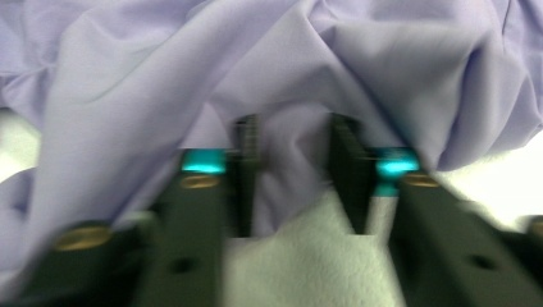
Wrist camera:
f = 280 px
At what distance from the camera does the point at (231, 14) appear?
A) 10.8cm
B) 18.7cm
A
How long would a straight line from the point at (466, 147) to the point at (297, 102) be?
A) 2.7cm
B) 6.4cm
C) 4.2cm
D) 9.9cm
B
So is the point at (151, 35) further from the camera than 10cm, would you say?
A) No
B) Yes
B
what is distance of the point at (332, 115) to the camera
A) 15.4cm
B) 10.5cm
B
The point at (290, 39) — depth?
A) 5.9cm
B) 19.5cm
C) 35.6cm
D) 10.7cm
D
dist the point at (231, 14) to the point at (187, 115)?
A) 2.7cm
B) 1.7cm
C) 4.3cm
C
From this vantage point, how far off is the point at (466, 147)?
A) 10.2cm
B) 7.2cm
A
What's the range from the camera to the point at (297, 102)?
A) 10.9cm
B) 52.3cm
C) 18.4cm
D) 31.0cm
A
